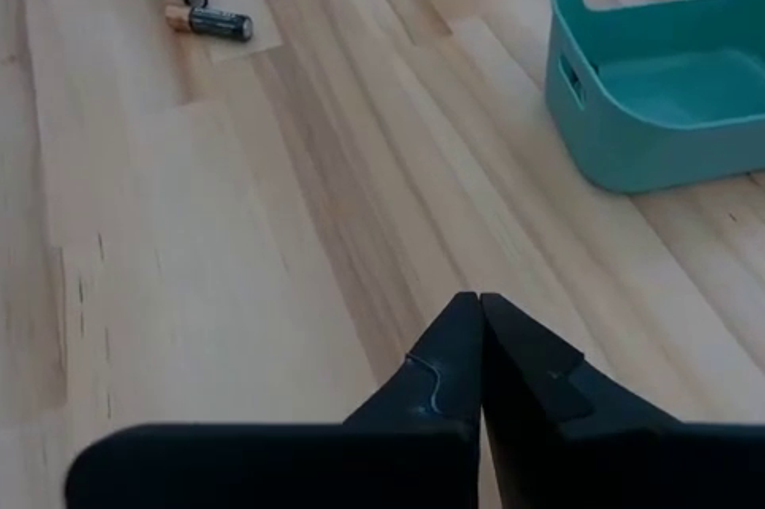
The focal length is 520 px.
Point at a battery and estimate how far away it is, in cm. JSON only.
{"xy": [199, 19], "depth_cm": 29.5}
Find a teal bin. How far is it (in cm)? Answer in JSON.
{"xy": [710, 86], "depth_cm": 28.7}
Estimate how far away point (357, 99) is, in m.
0.279
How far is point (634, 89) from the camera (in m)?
0.285
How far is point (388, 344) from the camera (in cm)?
20.8
